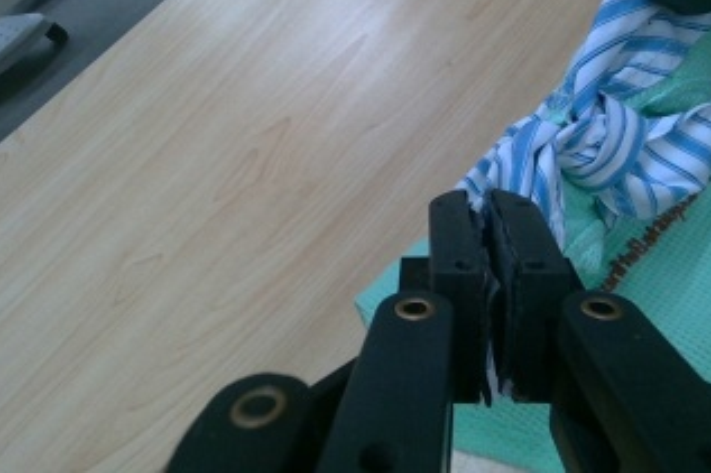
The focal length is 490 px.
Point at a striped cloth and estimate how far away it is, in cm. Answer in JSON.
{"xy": [638, 160], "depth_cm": 13.5}
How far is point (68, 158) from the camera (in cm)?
30.6
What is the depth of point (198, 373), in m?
0.21
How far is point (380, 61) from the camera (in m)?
0.28
